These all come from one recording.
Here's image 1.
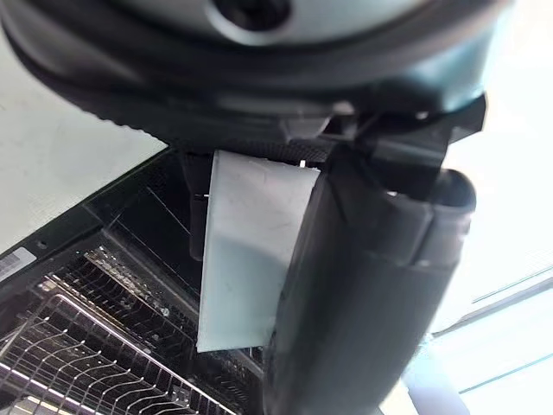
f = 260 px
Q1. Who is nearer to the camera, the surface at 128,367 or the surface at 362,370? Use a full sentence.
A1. Of the surface at 128,367 and the surface at 362,370, the lower depth value goes to the surface at 362,370.

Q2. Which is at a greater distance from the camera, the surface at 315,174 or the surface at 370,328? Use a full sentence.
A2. Comparing how far the surface at 315,174 and the surface at 370,328 are from the camera, the farther is the surface at 315,174.

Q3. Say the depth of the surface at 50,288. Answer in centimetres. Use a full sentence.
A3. The surface at 50,288 is at a depth of 25.5cm.

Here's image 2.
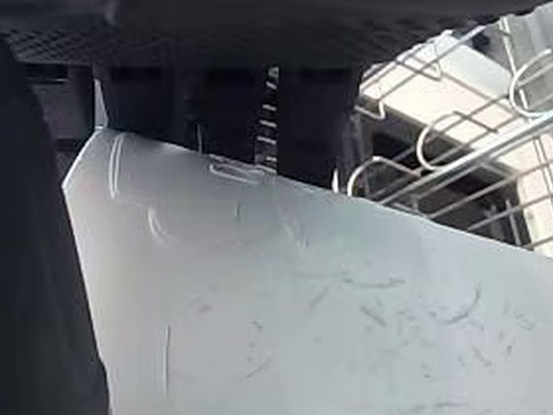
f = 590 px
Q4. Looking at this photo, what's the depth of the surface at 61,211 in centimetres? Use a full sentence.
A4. Seen from the camera, the surface at 61,211 lies at a depth of 7.0cm.

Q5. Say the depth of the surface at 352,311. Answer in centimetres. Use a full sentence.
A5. The surface at 352,311 has a depth from the camera of 10.1cm.

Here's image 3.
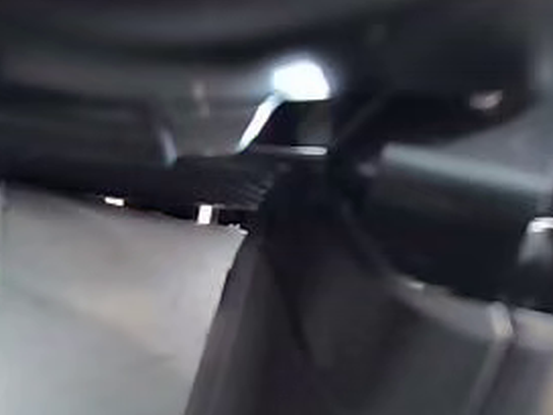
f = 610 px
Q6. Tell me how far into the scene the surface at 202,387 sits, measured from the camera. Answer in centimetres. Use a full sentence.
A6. The surface at 202,387 lies at roughly 7.1cm from the camera.

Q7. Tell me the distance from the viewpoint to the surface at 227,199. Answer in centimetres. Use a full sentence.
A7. In this image, the depth of the surface at 227,199 is roughly 9.0cm.

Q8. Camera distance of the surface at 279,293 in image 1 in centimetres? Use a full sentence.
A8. Along the camera's viewing axis, the surface at 279,293 in image 1 is 9.8cm out.

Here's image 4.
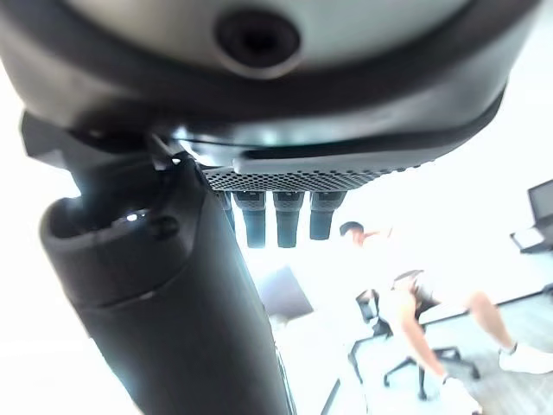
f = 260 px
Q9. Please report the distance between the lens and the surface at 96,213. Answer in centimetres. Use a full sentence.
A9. The z-distance from the camera to the surface at 96,213 is 6.0cm.

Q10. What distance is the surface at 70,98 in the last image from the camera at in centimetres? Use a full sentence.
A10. The camera is separated from the surface at 70,98 in the last image by 4.9cm.

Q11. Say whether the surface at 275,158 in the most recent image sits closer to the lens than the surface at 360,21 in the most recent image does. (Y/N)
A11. N

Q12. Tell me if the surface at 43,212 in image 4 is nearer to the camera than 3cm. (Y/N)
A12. N

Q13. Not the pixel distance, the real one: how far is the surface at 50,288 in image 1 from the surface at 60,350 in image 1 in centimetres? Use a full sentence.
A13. The vector from the surface at 50,288 in image 1 to the surface at 60,350 in image 1 has a length of 9.3cm.

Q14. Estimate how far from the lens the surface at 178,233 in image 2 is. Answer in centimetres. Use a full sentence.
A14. The distance from the camera to the surface at 178,233 in image 2 is 10.1cm.

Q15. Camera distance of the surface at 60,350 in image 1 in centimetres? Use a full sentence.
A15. The range from the camera to the surface at 60,350 in image 1 is 29.4cm.

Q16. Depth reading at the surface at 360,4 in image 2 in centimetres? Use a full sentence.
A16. The photo places the surface at 360,4 in image 2 at a depth of 6.2cm.

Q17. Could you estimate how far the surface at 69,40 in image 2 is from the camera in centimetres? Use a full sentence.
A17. The camera sees the surface at 69,40 in image 2 at a depth of 7.3cm.

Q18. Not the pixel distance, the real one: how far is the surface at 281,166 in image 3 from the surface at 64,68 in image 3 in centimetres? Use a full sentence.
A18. The surface at 64,68 in image 3 lies at a distance from the surface at 281,166 in image 3 of about 2.6cm.

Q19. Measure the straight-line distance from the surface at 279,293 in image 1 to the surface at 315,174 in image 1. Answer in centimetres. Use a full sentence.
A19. The estimated distance from the surface at 315,174 in image 1 to the surface at 279,293 in image 1 is 4.6cm.

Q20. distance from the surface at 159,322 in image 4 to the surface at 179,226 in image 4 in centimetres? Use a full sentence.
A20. Between the surface at 159,322 in image 4 and the surface at 179,226 in image 4, the distance is 2.4cm.

